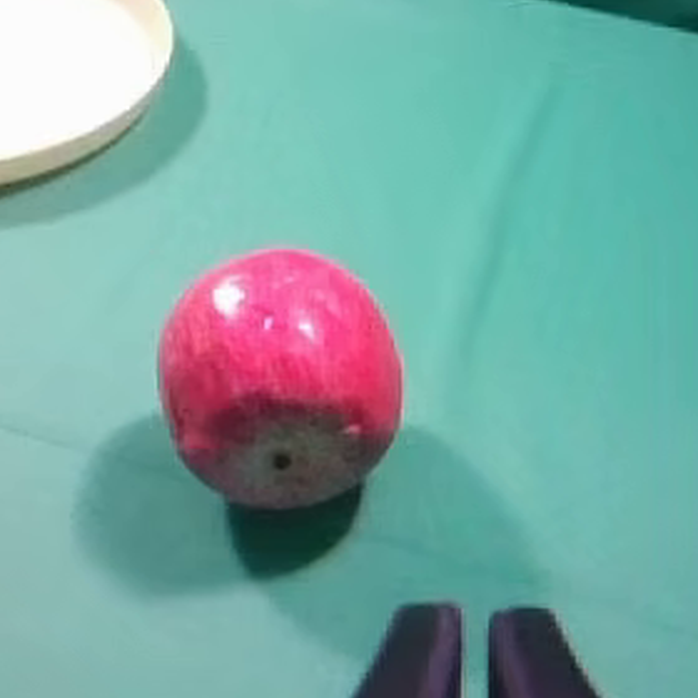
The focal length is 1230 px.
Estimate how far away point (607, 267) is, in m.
0.510
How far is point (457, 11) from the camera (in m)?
0.640
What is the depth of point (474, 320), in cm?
48.2
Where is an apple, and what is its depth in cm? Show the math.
Pixel: (277, 380)
Endpoints: (243, 257), (319, 502)
Apparent size = sqrt((319 - 243)**2 + (502 - 257)**2) = 257 px
Physical size ~ 8.1 cm
Depth = focal length * physical size / apparent size = 1230 * 8.1 / 257 = 38.8 cm
